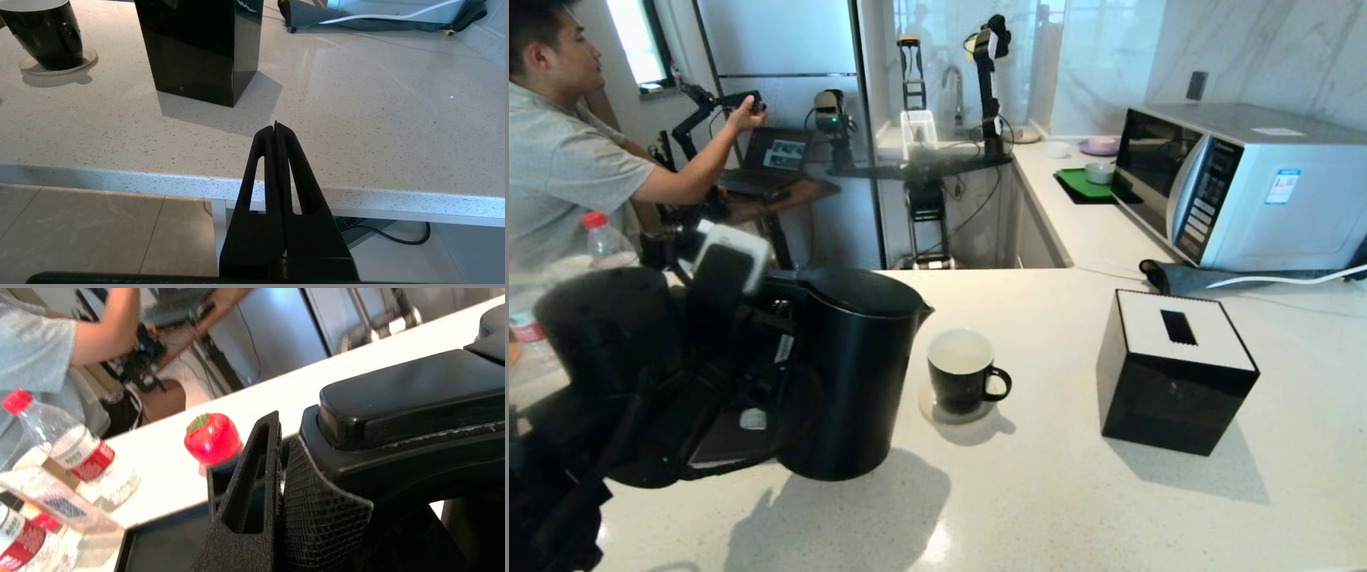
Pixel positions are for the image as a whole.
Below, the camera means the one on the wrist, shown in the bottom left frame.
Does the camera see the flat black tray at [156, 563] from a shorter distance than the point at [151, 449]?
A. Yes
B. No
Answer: A. Yes
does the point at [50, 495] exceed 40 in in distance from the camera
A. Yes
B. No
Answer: B. No
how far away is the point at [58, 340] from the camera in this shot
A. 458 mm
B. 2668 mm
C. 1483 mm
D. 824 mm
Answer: D. 824 mm
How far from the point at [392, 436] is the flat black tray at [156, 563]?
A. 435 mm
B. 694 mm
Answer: A. 435 mm
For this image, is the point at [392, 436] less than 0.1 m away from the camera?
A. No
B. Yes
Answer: B. Yes
